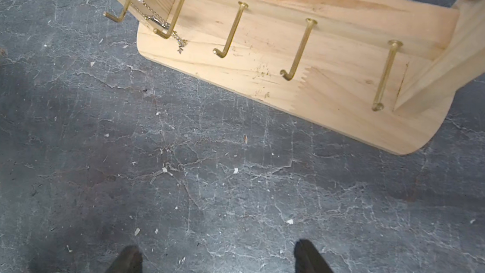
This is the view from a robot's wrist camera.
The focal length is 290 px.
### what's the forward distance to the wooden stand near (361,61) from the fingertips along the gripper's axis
Looking down the gripper's axis, the fingertips are behind the wooden stand near (361,61) by 5.7 in.

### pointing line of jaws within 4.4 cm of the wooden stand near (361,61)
nope

